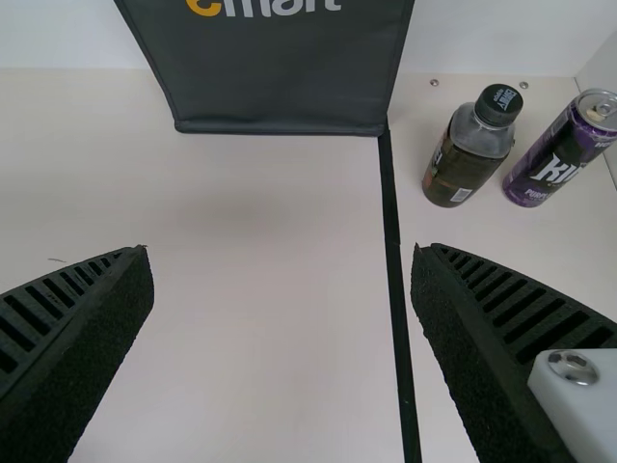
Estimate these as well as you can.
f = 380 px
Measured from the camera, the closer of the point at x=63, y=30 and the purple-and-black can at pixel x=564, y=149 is the purple-and-black can at pixel x=564, y=149.
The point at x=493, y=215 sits 0.491 metres from the camera.
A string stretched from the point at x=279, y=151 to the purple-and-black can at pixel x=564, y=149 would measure 0.339 metres.
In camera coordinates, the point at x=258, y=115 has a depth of 0.517 metres.
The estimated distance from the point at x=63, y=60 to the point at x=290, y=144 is 0.387 metres.
